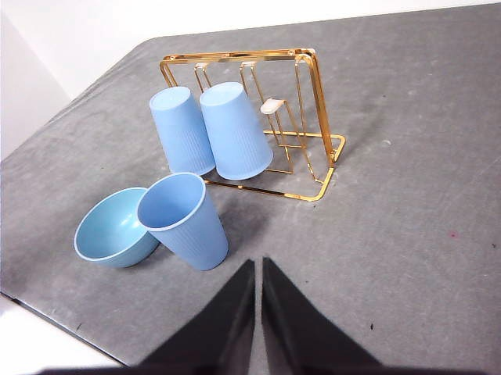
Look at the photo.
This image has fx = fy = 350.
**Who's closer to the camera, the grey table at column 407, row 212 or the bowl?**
The grey table

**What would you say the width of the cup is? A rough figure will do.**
Roughly 72 mm

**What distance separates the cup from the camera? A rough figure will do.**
Roughly 356 mm

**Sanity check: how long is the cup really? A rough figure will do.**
Roughly 120 mm

